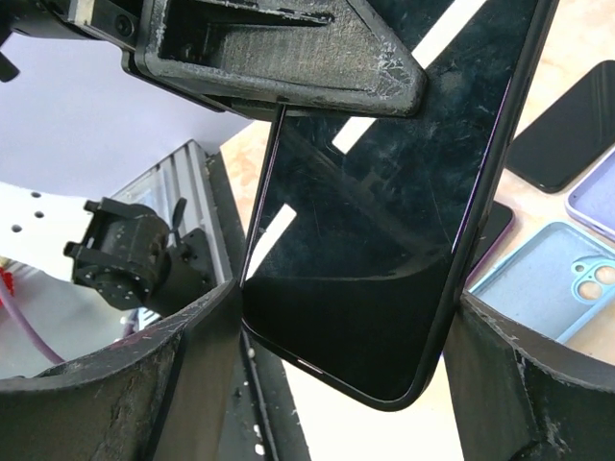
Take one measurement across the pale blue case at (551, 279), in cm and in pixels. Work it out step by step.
True size ≈ 7.6 cm
Endpoints: (521, 246), (589, 320)
Apparent size = √((589 − 521)² + (320 − 246)²) = 100 px
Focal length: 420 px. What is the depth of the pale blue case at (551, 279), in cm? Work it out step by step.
Distance from the camera = focal length × true size ÷ apparent size = 420 × 7.6 ÷ 100 = 31.9 cm
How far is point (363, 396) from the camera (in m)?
0.123
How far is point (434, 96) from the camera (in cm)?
11.3
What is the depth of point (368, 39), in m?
0.115
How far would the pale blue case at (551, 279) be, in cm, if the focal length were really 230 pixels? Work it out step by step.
Distance from the camera = focal length × true size ÷ apparent size = 230 × 7.6 ÷ 100 = 17.5 cm
